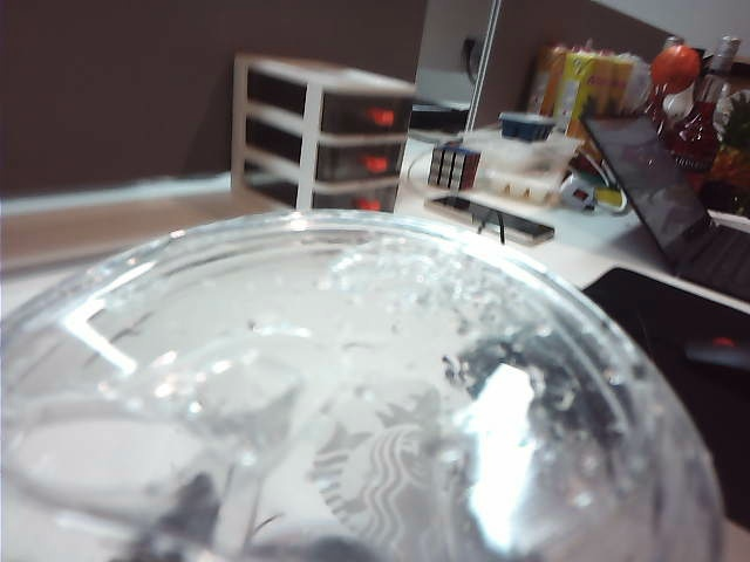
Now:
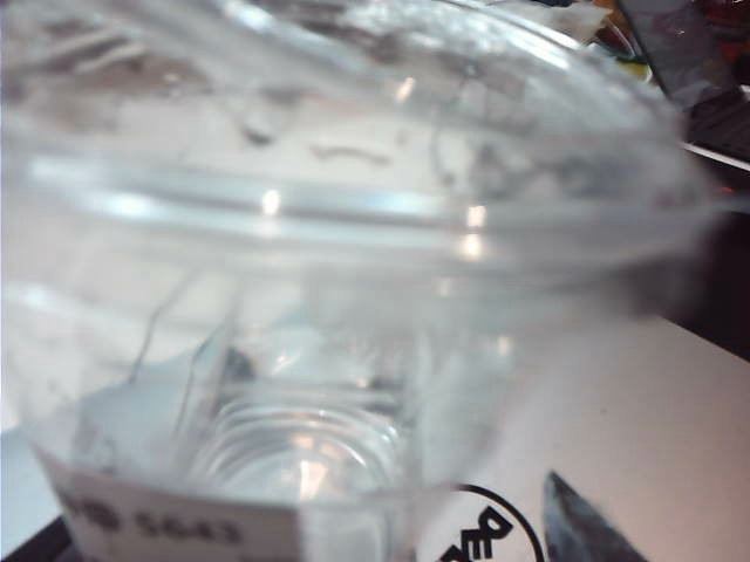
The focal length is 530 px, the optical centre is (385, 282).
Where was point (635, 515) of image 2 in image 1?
out of view
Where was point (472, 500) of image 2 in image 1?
out of view
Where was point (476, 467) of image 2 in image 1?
out of view
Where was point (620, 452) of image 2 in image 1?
out of view
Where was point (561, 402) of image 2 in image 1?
out of view
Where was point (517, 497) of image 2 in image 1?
out of view
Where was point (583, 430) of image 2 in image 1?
out of view
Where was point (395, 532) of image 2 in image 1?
out of view
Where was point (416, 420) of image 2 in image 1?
out of view
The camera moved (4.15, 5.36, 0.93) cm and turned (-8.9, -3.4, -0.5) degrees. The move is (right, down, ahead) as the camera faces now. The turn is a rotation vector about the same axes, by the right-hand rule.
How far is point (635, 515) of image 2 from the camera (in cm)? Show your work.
Match in image 1: out of view, so can't triangulate
Depth ≈ 16.0 cm
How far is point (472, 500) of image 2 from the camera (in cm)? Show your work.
Match in image 1: out of view, so can't triangulate
Depth ≈ 15.7 cm
